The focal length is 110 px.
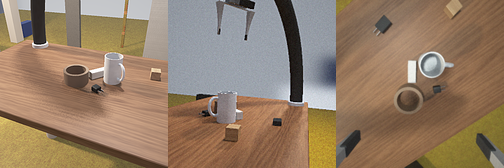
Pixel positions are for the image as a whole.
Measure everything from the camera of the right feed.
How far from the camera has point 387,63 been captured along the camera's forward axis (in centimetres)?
38.4

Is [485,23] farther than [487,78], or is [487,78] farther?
[487,78]

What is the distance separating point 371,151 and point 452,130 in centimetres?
35.1

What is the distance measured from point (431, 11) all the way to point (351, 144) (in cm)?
38.6

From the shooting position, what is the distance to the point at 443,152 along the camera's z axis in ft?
4.51

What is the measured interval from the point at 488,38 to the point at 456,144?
132.9cm

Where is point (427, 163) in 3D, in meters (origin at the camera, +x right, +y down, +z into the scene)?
(0.090, 0.981, 1.408)

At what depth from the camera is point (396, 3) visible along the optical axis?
0.34 metres

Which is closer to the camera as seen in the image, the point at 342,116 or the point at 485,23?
the point at 485,23

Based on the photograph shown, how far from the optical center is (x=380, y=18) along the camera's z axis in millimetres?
334

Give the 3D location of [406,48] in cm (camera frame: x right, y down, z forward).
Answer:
(-4.4, -11.8, 37.4)

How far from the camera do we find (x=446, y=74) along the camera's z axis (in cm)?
40.2

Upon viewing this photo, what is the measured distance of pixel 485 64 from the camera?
398 mm

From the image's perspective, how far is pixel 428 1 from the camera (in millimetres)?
342

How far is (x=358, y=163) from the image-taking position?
1.593 ft

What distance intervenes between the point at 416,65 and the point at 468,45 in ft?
0.61
